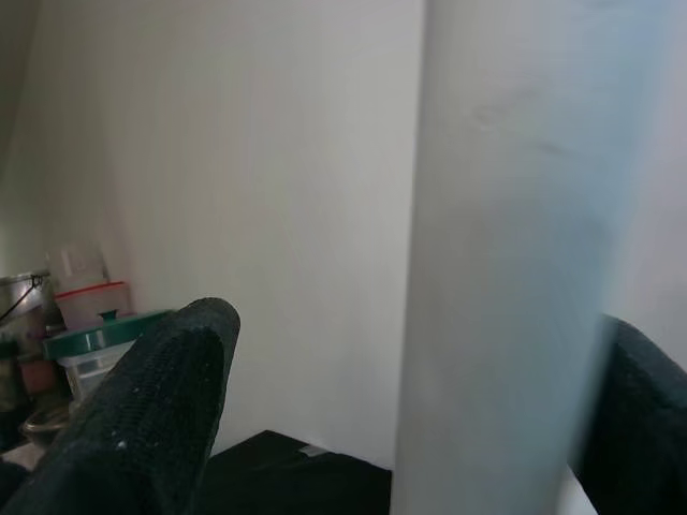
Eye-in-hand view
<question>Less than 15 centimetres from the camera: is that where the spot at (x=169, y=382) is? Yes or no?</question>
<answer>yes</answer>
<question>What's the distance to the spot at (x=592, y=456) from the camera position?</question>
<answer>approx. 7.2 centimetres</answer>
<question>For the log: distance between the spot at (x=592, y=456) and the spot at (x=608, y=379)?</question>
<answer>approx. 1.3 centimetres</answer>
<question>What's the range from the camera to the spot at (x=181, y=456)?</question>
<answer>approx. 6.6 centimetres</answer>
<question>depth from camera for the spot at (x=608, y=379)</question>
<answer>approx. 7.1 centimetres</answer>
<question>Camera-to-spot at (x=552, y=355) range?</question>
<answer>approx. 6.9 centimetres</answer>
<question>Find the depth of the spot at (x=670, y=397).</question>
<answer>approx. 6.3 centimetres</answer>
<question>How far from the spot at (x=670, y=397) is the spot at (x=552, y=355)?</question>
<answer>approx. 1.7 centimetres</answer>
